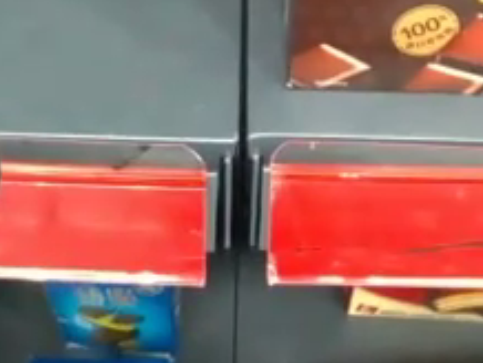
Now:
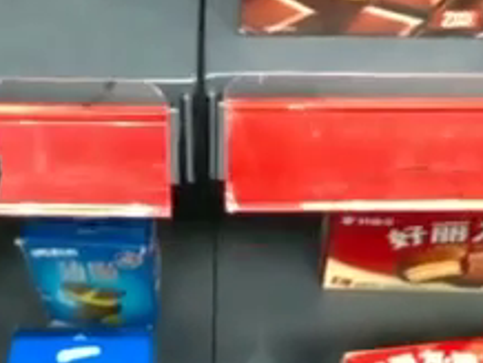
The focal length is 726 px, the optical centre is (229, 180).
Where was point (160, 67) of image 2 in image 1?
[198, 126]
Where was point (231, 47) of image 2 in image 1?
[276, 103]
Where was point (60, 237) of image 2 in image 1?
hidden
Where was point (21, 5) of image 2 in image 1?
[46, 47]
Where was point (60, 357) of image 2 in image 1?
out of view
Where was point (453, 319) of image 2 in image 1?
out of view
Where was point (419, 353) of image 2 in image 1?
out of view
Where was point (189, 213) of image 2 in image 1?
hidden
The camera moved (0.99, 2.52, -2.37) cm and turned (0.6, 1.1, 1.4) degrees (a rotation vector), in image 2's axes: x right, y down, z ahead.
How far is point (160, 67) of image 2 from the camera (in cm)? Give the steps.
In image 1: (198, 126)
Lens distortion: small
Corrected for the turn = (198, 126) rotated by (-0.6, -1.1, -1.4) degrees = (183, 135)
Shift in y = 135 - 67 = 68 px
Pixels from centre = 135 - 180 = -45 px
Depth = (focal length * move down - pixels from centre * move ahead) / shift = (726 * 2.52 - (-45) * (-2.37)) / 68 = (1829.52 - 106.65) / 68 = 1722.87 / 68 = 25.3 cm
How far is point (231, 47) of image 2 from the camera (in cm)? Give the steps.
In image 1: (276, 103)
Lens distortion: small
Corrected for the turn = (276, 103) rotated by (-0.6, -1.1, -1.4) degrees = (260, 110)
Shift in y = 110 - 47 = 63 px
Pixels from centre = 110 - 180 = -70 px
Depth = (focal length * move down - pixels from centre * move ahead) / shift = (726 * 2.52 - (-70) * (-2.37)) / 63 = (1829.52 - 165.9) / 63 = 1663.62 / 63 = 26.4 cm
